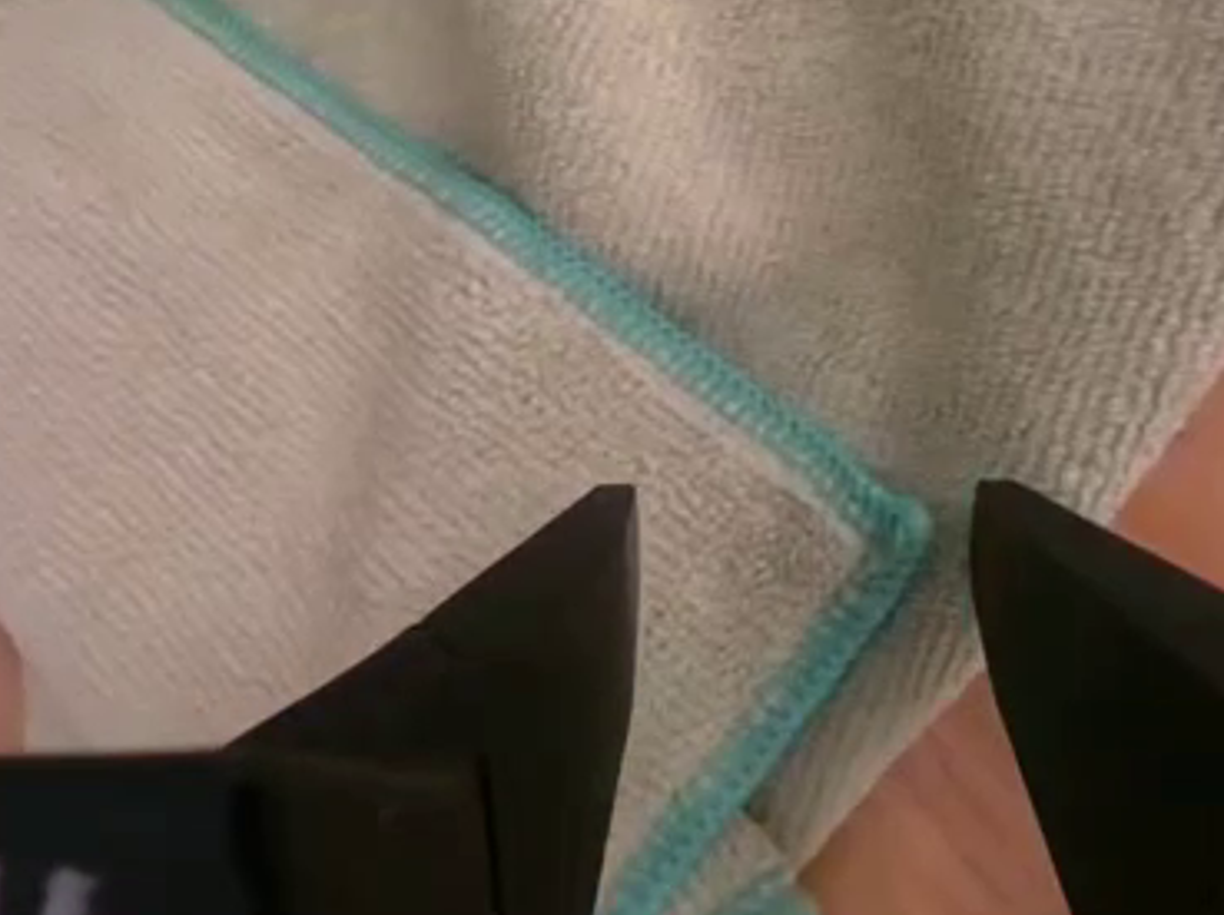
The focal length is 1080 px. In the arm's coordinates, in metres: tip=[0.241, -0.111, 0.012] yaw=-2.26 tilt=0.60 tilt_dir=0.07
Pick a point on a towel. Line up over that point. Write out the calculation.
Towel: pixel (963, 114)
Where the gripper would land: (872, 514)
Gap right in the picture: about 0.011 m
Gap up in the picture: about 0.047 m
Picture right, in the arm's axes = (cos(yaw), sin(yaw)) = (cos(-2.26), sin(-2.26)) = (-0.636, -0.772)
Picture up, in the arm's axes = (-sin(yaw), cos(yaw)) = (0.772, -0.636)
Move = gap right * picture right + gap up * picture up = 0.011 * (-0.636, -0.772) + 0.047 * (0.772, -0.636) = (0.029, -0.038) m
New position = tip + move = (0.241, -0.111) + (0.029, -0.038) = (0.270, -0.149) m
Length of the move = sqrt(0.029^2 + (-0.038)^2) = 0.048 m
Already lined up (within 0.02 m)? 0.048 >= 0.02, so no
